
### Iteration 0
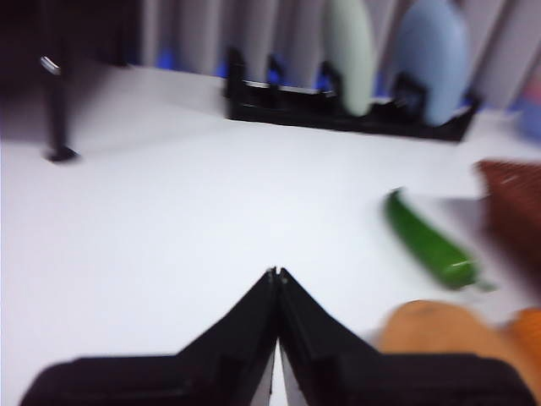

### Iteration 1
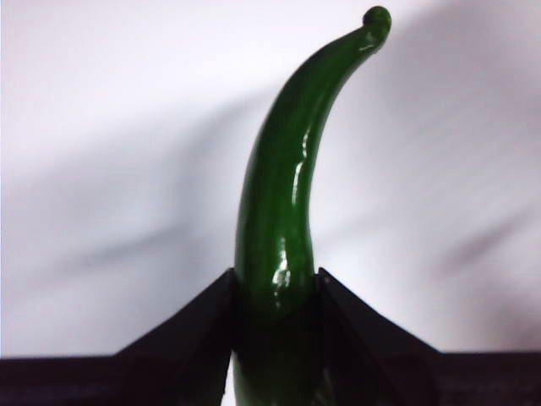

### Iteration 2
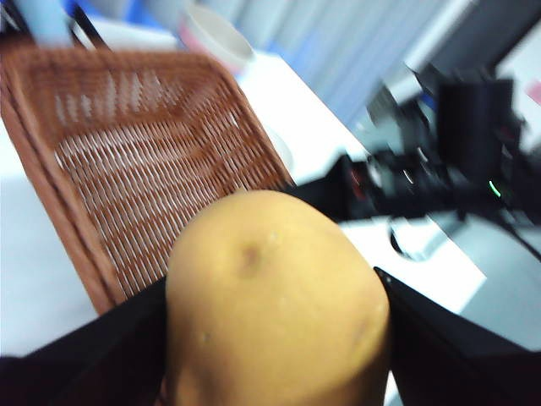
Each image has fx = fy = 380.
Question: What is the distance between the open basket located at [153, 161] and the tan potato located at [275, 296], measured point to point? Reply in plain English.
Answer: I get 31.3 cm.

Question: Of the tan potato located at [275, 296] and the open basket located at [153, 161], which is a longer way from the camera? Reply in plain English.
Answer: Farther: the open basket

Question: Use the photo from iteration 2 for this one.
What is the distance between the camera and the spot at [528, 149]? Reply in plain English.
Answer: 29.7 cm, roughly.

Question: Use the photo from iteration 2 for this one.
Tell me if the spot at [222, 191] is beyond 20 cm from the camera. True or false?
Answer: true

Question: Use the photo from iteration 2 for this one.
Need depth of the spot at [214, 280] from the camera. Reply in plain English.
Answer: I'd say 8.9 cm.

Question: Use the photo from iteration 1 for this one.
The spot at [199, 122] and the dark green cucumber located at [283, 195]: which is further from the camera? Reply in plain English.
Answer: The more distant is the spot at [199, 122].

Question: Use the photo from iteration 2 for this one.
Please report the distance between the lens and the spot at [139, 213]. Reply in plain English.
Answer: Its depth is about 34.5 cm.

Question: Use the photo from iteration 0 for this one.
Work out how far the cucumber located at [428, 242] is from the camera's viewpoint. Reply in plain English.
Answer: About 33.9 cm from the camera.

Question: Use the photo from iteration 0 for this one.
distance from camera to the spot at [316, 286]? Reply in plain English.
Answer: Its depth is about 29.5 cm.

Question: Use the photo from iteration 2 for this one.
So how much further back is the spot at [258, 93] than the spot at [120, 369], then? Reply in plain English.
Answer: It's 76.9 cm farther away.

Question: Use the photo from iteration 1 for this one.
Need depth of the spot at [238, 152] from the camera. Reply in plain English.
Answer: I'd say 26.8 cm.

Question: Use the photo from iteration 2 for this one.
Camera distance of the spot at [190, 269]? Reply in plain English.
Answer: About 9.4 cm from the camera.

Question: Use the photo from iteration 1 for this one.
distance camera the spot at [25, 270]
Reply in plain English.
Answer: Looks like 23.2 cm.

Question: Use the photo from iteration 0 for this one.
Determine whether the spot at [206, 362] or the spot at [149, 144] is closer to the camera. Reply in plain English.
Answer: The nearer one is the spot at [206, 362].

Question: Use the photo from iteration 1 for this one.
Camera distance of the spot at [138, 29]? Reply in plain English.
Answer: 26.9 cm or so.

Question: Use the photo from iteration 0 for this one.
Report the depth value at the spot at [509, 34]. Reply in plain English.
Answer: 83.7 cm from the camera.

